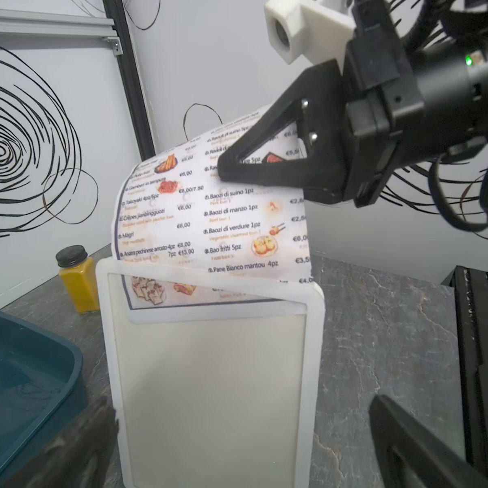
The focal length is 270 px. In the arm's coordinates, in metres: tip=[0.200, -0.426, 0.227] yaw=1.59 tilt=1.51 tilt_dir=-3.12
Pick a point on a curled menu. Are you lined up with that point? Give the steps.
Curled menu: pixel (193, 221)
Going straight down, the gripper lands: below the image
Error right in the image ≈ -0.030 m
Error up in the image ≈ 0.109 m
Image right, in the arm's axes = (cos(yaw), sin(yaw)) = (cos(1.59), sin(1.59)) = (-0.019, 1.000)
Image up, in the arm's axes = (-sin(yaw), cos(yaw)) = (-1.000, -0.019)
Move = error right × image right + error up × image up = -0.030 × (-0.019, 1.000) + 0.109 × (-1.000, -0.019) = (-0.108, -0.032) m
New position = tip + move = (0.200, -0.426) + (-0.108, -0.032) = (0.092, -0.458) m
Length of the move = √((-0.108)² + (-0.032)²) = 0.113 m
Lined up (within 0.02 m)? 0.113 ≥ 0.02, so no
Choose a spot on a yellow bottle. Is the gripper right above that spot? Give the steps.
Yellow bottle: pixel (77, 265)
Going straight down, the gripper lands: below the image
Error right in the image ≈ -0.266 m
Error up in the image ≈ 0.303 m
Image right, in the arm's axes = (cos(yaw), sin(yaw)) = (cos(1.59), sin(1.59)) = (-0.019, 1.000)
Image up, in the arm's axes = (-sin(yaw), cos(yaw)) = (-1.000, -0.019)
Move = error right × image right + error up × image up = -0.266 × (-0.019, 1.000) + 0.303 × (-1.000, -0.019) = (-0.298, -0.272) m
New position = tip + move = (0.200, -0.426) + (-0.298, -0.272) = (-0.098, -0.698) m
Length of the move = √((-0.298)² + (-0.272)²) = 0.403 m
Lined up (within 0.02 m)? 0.403 ≥ 0.02, so no
